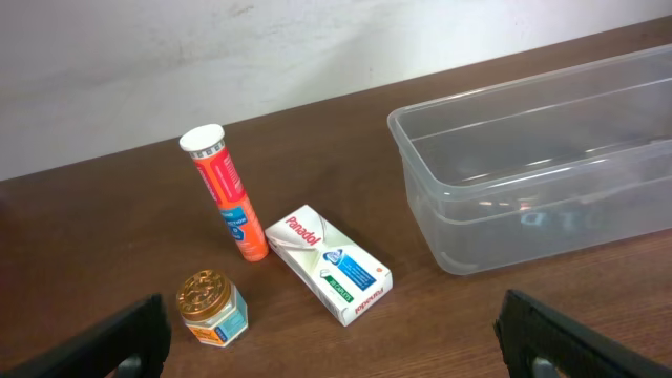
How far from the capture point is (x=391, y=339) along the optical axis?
0.25 metres

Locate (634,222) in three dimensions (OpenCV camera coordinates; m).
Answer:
(0.227, 0.024, 0.257)

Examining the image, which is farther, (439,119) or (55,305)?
(55,305)

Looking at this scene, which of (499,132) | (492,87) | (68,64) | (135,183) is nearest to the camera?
(492,87)

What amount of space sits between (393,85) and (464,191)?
0.43 metres

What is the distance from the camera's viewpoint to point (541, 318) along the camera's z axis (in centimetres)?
7.7

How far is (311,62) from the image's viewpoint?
23.04 inches

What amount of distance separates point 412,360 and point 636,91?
31.4 cm

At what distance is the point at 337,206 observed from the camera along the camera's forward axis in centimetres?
37.4

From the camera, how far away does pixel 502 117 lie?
31.2 cm

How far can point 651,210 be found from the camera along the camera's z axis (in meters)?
0.25

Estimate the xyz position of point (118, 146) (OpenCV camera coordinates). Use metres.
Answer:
(-0.400, -0.080, 0.619)

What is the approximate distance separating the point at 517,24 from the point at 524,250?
0.51 m

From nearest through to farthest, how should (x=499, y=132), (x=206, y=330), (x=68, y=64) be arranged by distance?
(x=206, y=330) → (x=499, y=132) → (x=68, y=64)

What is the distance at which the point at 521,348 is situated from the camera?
8.4cm

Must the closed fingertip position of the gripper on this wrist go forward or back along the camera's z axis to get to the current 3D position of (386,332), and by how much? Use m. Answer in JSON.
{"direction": "forward", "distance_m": 0.157}

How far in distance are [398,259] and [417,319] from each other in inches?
2.32

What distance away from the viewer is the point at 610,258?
0.869 ft

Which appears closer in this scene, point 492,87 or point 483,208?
point 483,208

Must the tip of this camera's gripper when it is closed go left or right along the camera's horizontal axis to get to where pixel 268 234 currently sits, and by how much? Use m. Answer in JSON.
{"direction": "left", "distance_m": 0.064}

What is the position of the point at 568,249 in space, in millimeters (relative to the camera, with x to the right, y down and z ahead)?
(184, 47, 269)

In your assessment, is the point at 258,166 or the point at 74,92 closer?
the point at 258,166

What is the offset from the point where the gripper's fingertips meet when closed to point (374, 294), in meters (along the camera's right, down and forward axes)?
(0.030, 0.046, 0.166)

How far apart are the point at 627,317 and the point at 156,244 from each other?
16.80 inches

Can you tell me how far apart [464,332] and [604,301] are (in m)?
0.10

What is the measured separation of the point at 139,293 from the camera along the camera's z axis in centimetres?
32.6

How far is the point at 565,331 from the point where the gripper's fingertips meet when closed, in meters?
0.06
